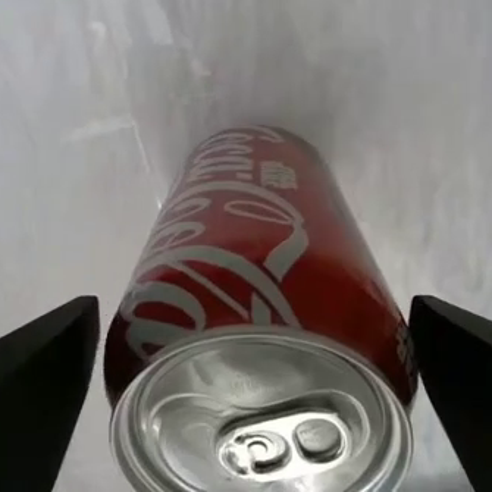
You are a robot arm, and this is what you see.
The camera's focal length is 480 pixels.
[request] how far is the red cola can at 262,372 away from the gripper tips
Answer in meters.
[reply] 0.029 m
